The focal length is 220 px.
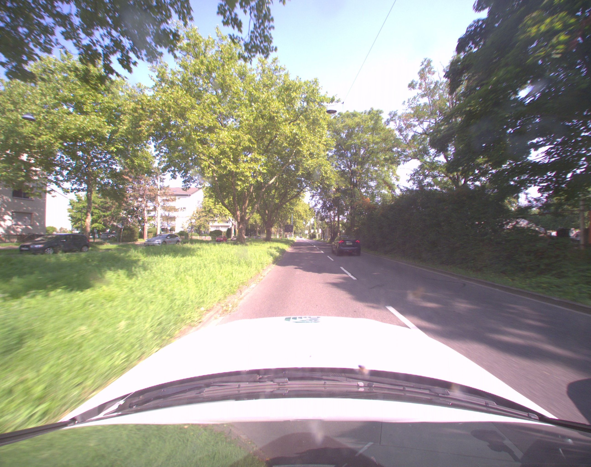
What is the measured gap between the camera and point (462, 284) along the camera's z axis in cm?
685

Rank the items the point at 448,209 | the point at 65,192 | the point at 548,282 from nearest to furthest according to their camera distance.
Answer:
the point at 548,282
the point at 448,209
the point at 65,192

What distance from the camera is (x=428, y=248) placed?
417 inches

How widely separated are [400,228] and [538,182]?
582 cm

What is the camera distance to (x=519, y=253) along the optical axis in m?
6.67

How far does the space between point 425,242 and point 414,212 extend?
1.62 meters

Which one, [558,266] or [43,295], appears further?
[558,266]

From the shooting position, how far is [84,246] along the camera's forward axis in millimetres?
18564

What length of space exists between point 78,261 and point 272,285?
6.17m

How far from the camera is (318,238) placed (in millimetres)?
72604

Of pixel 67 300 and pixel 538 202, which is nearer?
pixel 67 300

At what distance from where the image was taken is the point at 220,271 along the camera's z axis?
717cm

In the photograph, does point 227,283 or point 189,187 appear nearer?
point 227,283

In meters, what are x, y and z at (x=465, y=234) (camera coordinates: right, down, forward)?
(6.25, 0.07, 8.35)

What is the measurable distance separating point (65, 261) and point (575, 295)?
44.7 feet

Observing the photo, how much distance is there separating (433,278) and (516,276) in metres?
2.11

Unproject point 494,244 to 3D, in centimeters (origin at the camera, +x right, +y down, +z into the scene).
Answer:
(650, 40, 737)

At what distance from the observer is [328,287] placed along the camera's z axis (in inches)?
264

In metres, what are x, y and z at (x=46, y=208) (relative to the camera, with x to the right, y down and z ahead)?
(-29.66, -2.69, 25.89)

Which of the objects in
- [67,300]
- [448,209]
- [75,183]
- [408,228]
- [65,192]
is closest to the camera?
[67,300]

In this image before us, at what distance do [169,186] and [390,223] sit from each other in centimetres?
4437

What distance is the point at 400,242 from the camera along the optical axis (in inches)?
518

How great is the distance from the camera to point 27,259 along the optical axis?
7233mm
